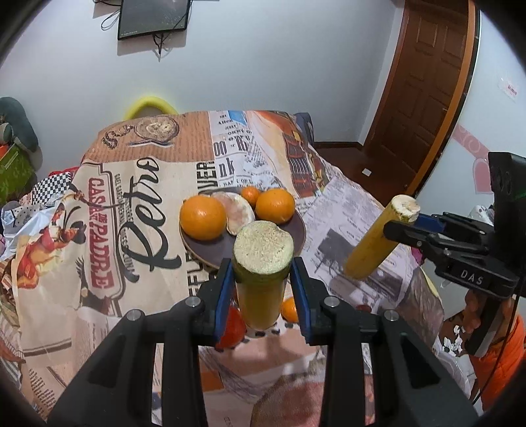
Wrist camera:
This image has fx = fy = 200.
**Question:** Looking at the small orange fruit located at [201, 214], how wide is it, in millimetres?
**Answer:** About 64 millimetres

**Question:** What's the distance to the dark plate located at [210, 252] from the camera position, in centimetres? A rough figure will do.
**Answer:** About 26 centimetres

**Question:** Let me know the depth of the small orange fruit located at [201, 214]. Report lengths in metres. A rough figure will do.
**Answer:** About 0.25 metres

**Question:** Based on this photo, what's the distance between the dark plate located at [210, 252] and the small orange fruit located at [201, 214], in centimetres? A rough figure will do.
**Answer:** About 5 centimetres

